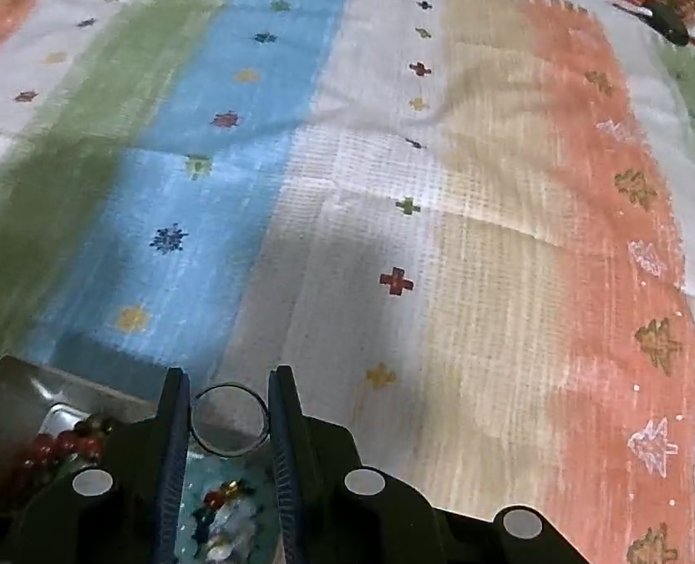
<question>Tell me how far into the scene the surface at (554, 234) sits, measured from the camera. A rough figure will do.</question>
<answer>Its depth is about 34 cm.</answer>
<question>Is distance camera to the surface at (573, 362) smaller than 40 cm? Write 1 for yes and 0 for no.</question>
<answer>1</answer>
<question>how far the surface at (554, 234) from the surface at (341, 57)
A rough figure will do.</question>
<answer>Close to 23 cm.</answer>
